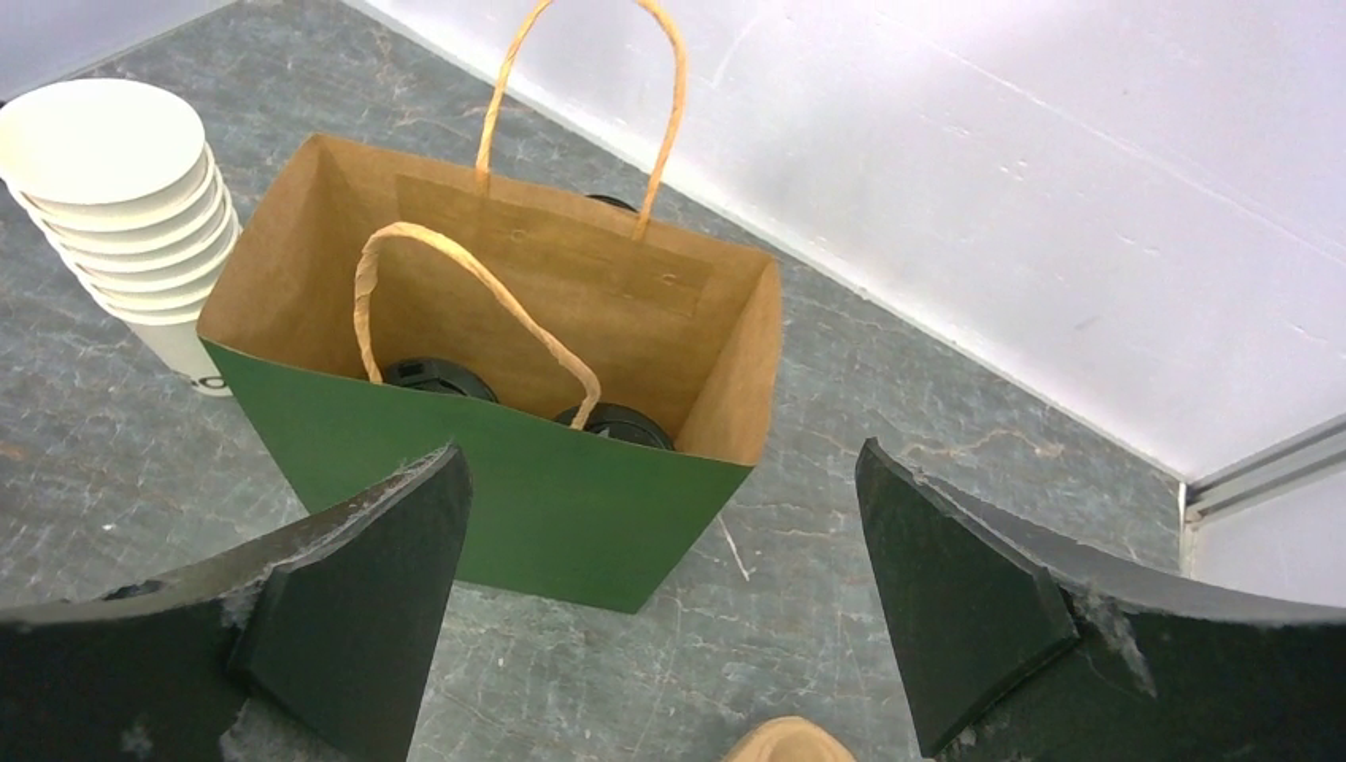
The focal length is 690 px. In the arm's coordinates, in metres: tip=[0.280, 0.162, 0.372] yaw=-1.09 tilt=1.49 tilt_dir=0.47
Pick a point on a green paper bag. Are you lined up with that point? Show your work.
Green paper bag: pixel (646, 294)
Spot straight below the gripper: (547, 717)
Gap right in the picture ≈ 0.018 m
Gap up in the picture ≈ 0.167 m
Picture right, in the arm's axes = (cos(yaw), sin(yaw)) = (cos(-1.09), sin(-1.09)) = (0.462, -0.887)
Picture up, in the arm's axes = (-sin(yaw), cos(yaw)) = (0.887, 0.462)
Move = gap right × picture right + gap up × picture up = 0.018 × (0.462, -0.887) + 0.167 × (0.887, 0.462) = (0.156, 0.061) m
Goal = tip + move = (0.280, 0.162) + (0.156, 0.061) = (0.436, 0.223) m
Length of the move = √(0.156² + 0.061²) = 0.168 m
Lined up (within 0.02 m)? 0.168 ≥ 0.02, so no
